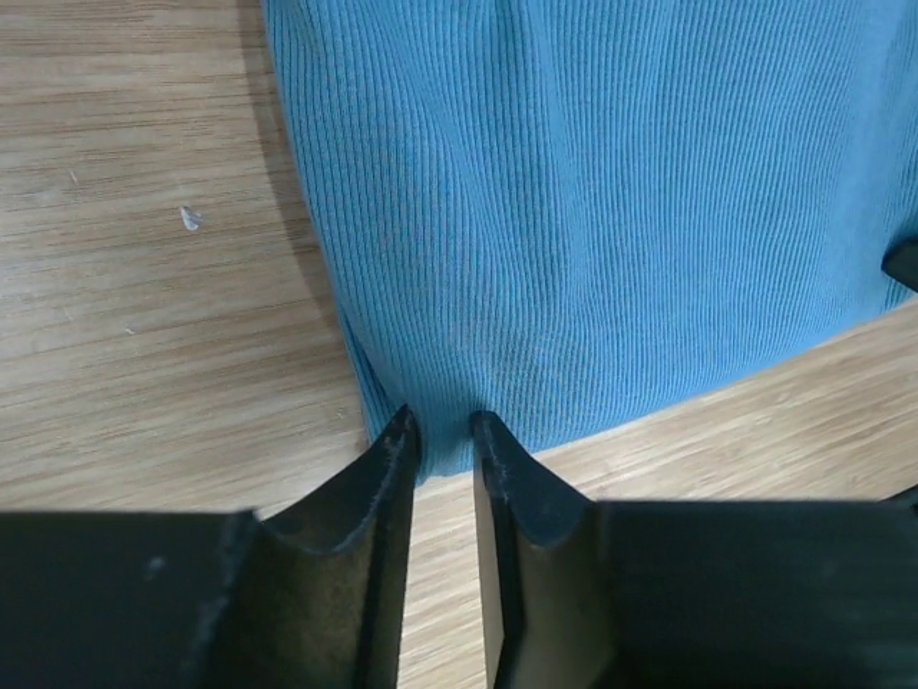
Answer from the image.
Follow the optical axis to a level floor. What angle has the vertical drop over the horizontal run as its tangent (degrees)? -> 54 deg.
